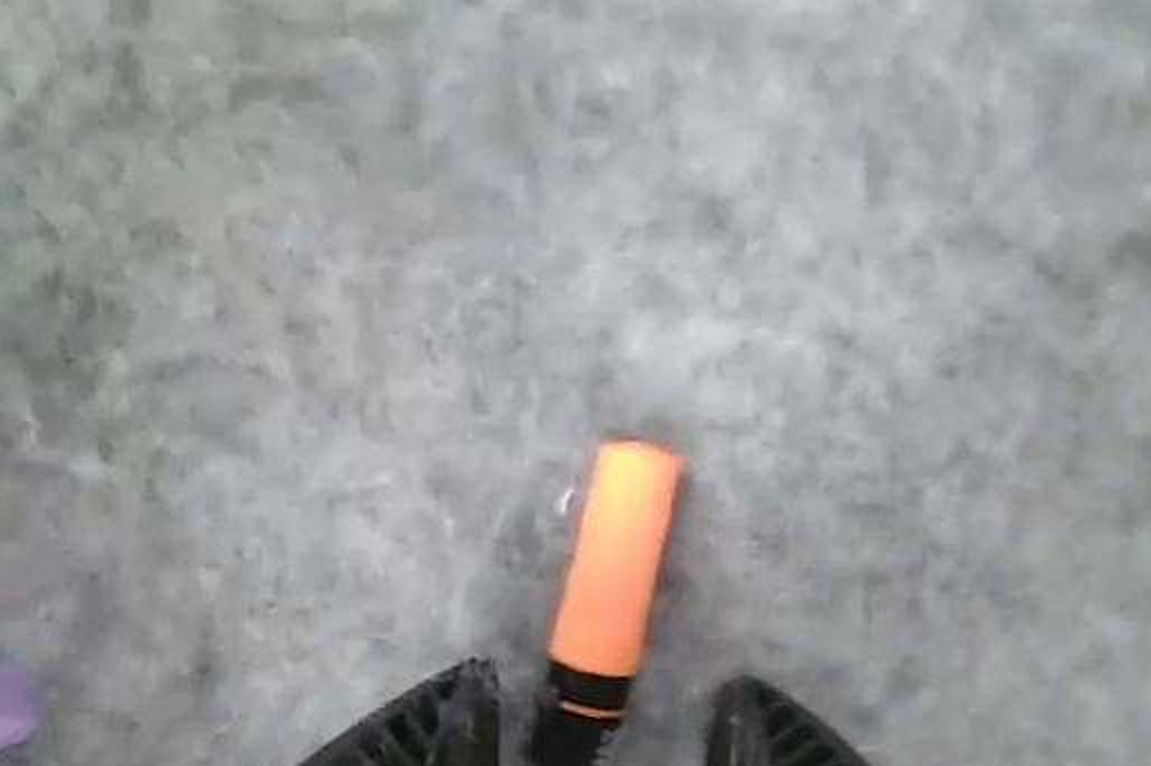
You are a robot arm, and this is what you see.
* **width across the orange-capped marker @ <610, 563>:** 1.0 cm
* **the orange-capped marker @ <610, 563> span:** 2.7 cm
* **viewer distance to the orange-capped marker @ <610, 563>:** 11.4 cm
